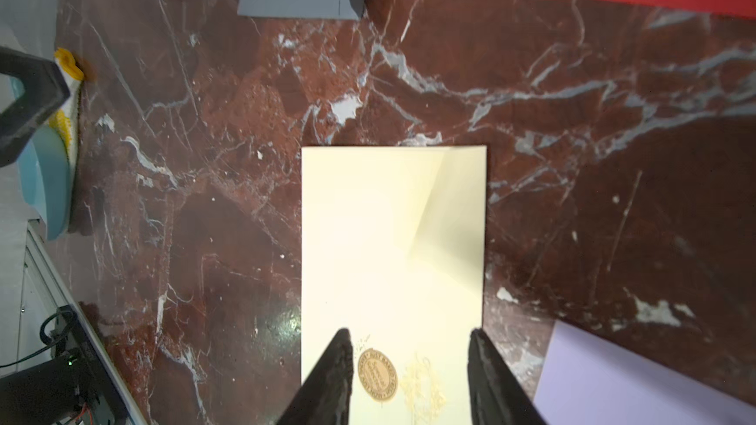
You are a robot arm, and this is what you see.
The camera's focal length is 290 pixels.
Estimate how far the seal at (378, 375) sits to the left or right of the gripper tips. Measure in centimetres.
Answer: 1.7 centimetres to the left.
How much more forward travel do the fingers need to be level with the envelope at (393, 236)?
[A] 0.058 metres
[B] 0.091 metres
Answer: A
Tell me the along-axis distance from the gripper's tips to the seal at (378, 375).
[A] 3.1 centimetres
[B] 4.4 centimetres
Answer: A
